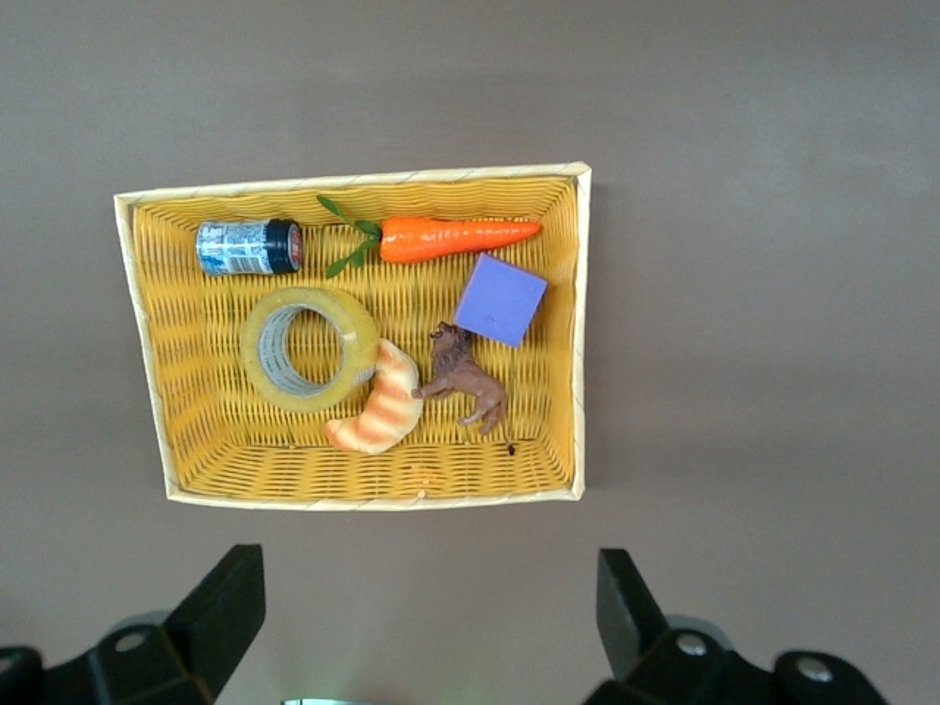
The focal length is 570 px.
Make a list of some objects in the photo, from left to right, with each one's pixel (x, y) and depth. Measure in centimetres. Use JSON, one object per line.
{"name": "yellow wicker basket", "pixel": [221, 442], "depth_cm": 56.9}
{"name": "yellow tape roll", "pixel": [265, 360], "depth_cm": 50.6}
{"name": "toy croissant", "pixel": [389, 413], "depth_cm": 53.1}
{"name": "orange toy carrot", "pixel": [401, 238], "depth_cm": 48.9}
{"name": "brown animal figurine", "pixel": [456, 367], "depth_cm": 51.9}
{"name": "purple block", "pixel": [500, 301], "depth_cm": 47.6}

